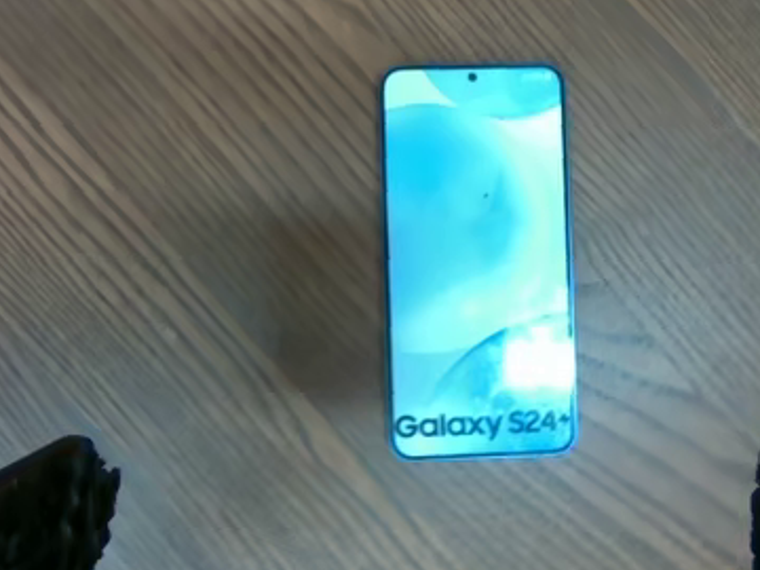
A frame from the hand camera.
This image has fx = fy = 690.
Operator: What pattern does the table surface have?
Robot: Streaky wood grain
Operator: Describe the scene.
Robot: A phone with a bright blue screen lies face up on a wooden surface. Its screen shows the text "Galaxy S24+" and a glare spot. Dark gripper parts are visible at the lower left and right edges.
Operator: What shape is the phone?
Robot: It is a tall rectangle with rounded corners.
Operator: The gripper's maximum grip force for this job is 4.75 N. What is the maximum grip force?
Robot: The maximum grip force is 4.75 N.
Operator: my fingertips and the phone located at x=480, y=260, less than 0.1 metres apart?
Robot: No.
